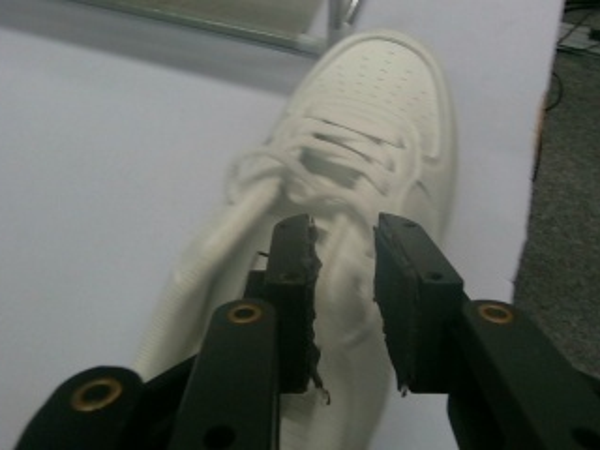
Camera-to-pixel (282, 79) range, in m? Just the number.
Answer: 0.281
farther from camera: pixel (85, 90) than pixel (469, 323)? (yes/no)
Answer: Yes
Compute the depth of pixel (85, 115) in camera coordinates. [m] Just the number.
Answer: 0.281
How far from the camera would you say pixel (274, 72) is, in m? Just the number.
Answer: 0.284
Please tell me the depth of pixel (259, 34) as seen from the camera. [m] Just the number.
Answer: 0.293
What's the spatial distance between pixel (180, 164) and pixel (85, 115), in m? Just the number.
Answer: 0.082
